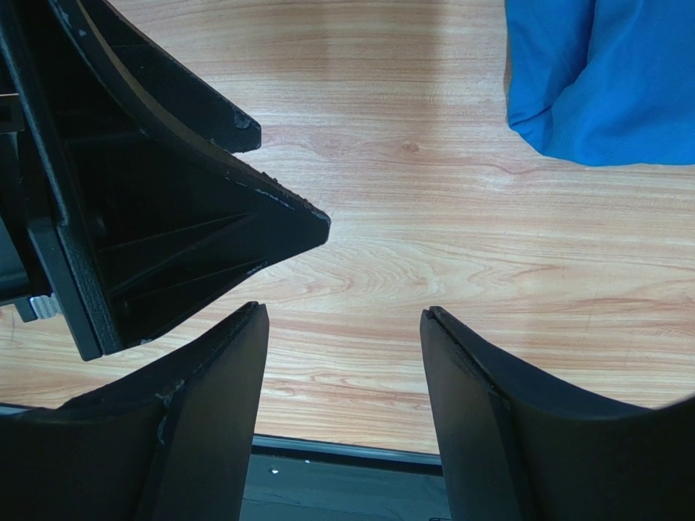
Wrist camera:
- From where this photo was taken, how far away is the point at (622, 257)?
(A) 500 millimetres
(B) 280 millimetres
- (B)
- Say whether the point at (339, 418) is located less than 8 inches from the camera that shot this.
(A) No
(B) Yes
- (A)
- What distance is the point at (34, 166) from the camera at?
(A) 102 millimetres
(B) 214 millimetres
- (A)
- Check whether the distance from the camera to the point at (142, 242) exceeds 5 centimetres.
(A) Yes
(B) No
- (A)
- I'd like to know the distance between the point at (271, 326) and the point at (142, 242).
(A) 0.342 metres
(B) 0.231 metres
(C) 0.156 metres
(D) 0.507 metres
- (B)
